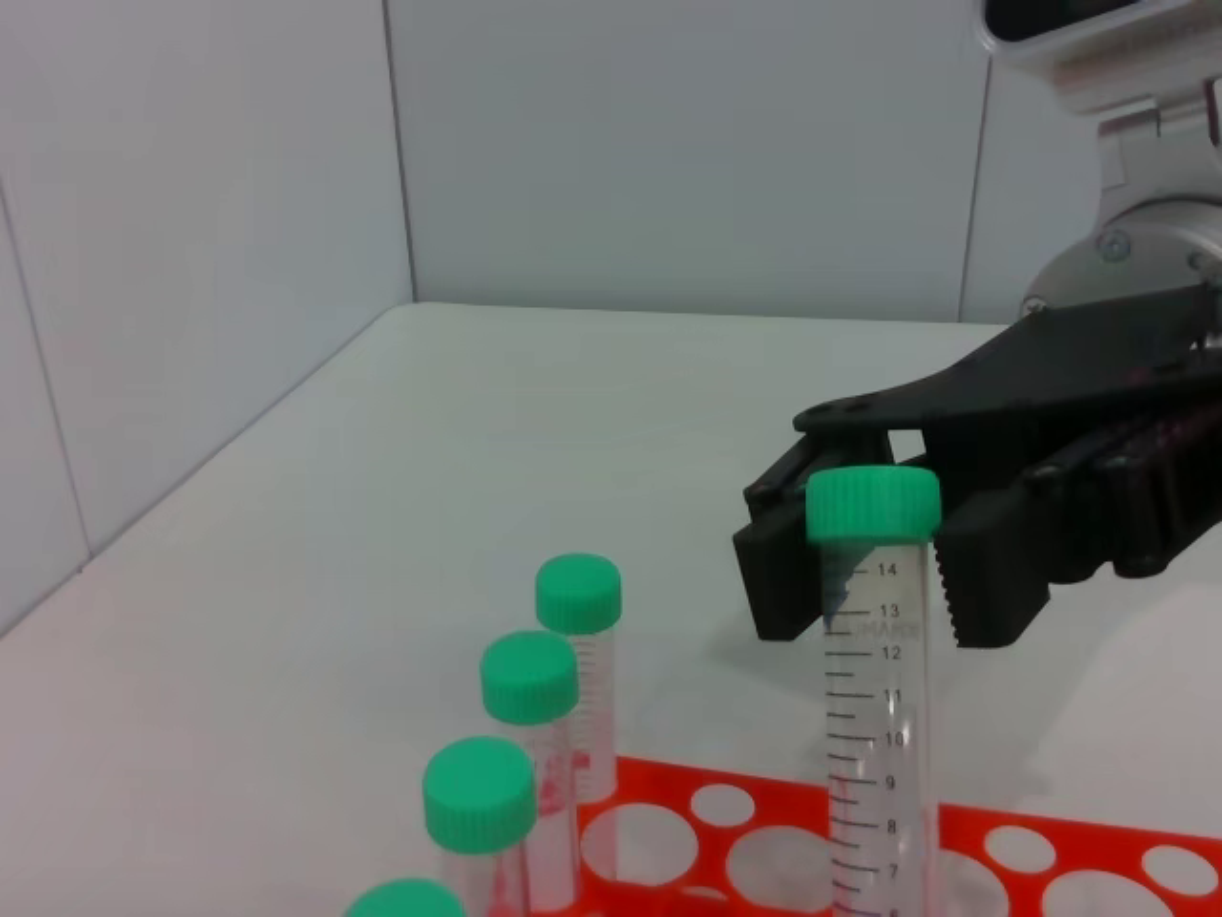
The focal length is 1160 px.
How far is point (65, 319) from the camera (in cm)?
47.6
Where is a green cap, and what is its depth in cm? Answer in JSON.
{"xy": [482, 778], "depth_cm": 21.4}
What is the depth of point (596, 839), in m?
0.290
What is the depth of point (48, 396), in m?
0.470
